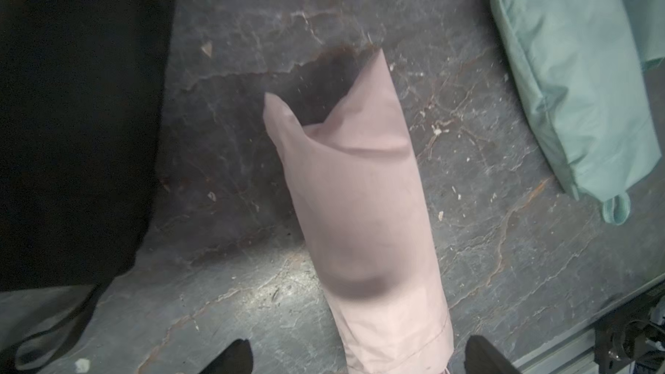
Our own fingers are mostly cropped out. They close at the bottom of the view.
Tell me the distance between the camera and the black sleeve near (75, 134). 8.7 cm.
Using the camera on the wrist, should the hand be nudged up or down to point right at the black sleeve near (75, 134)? Up.
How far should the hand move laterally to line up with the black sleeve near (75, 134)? Left by 9.9 cm.
